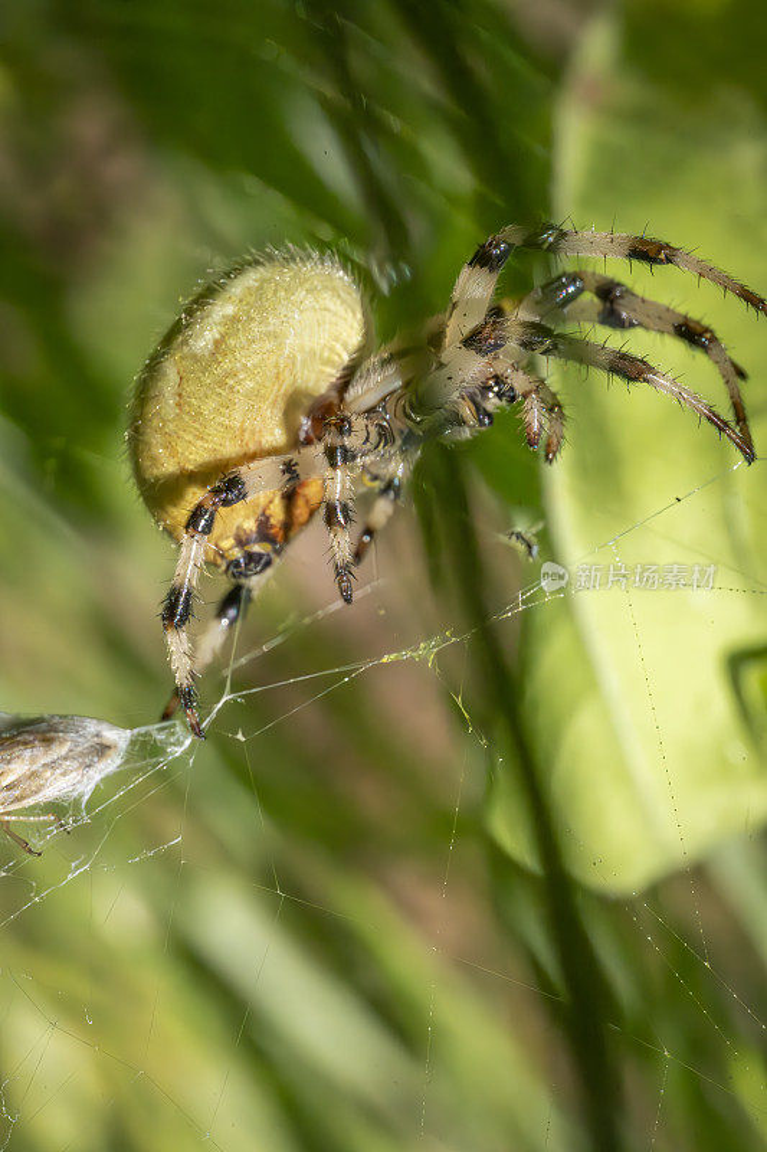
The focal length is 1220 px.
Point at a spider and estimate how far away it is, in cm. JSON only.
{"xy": [366, 406], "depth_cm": 5.6}
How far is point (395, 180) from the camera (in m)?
0.056
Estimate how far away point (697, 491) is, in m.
0.049
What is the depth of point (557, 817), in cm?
5.1
